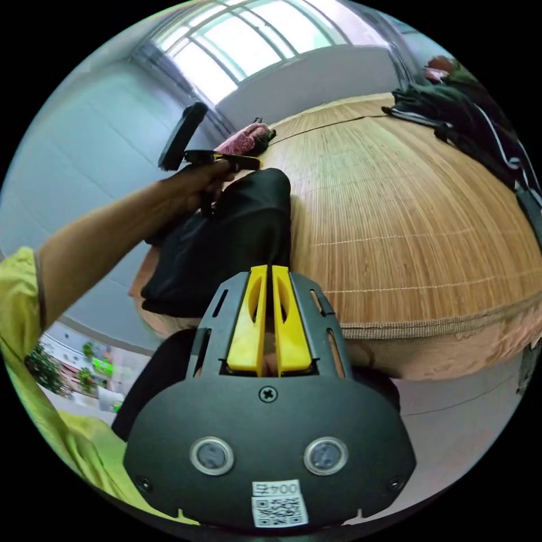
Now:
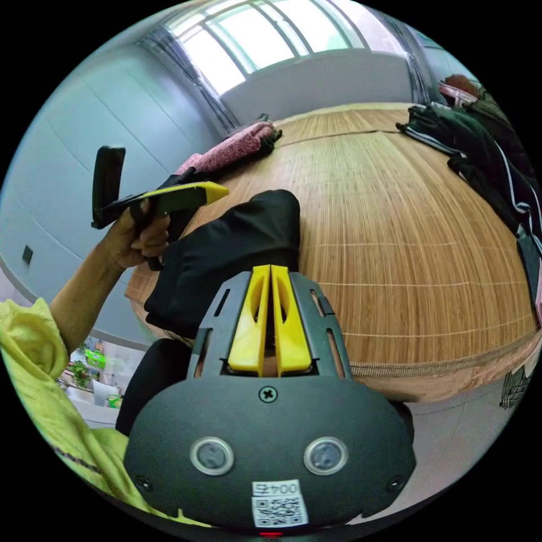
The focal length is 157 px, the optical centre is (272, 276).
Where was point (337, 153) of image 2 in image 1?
[326, 140]
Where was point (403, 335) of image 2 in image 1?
[412, 287]
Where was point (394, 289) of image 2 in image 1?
[392, 242]
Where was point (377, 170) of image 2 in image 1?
[365, 147]
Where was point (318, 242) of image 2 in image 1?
[309, 211]
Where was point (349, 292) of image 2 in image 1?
[342, 250]
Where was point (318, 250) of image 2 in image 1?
[309, 218]
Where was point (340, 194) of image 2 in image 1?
[329, 171]
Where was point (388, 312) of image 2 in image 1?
[389, 264]
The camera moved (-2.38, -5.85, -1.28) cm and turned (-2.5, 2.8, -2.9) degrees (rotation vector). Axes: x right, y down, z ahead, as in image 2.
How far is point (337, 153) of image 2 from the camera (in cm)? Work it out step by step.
Match in image 1: (326, 140)
Lens distortion: too large to triangulate
Depth: about 37.0 cm
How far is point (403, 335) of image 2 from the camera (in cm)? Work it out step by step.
Match in image 1: (412, 287)
Lens distortion: too large to triangulate
Depth: about 14.2 cm
